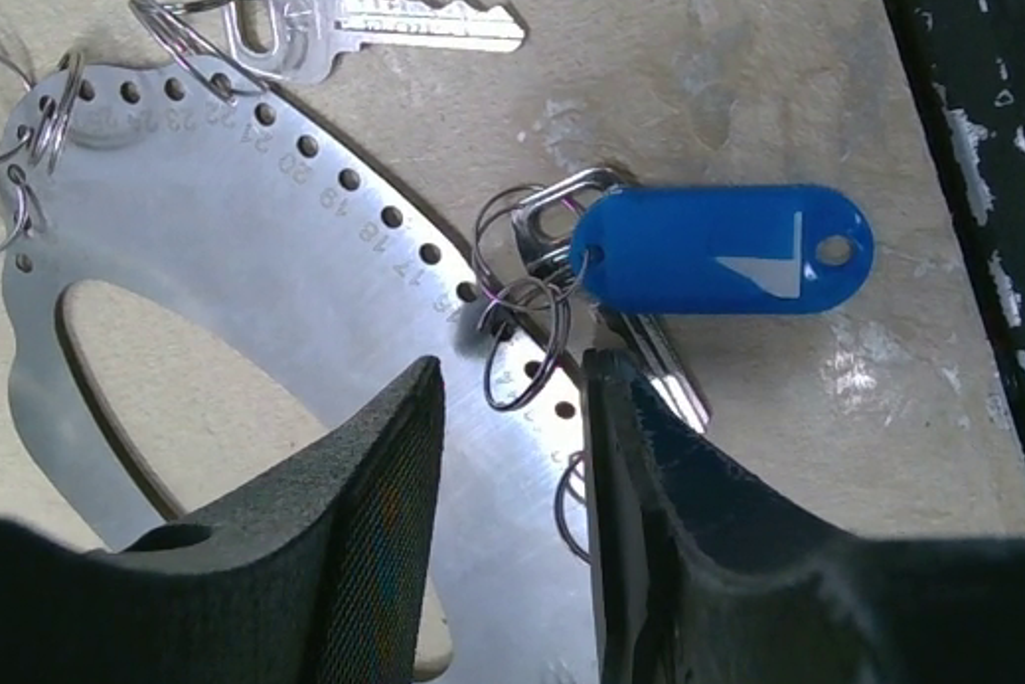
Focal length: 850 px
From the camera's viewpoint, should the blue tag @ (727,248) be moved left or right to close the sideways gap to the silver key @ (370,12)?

Left.

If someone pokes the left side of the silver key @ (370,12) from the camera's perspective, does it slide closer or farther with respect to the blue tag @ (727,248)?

Closer.

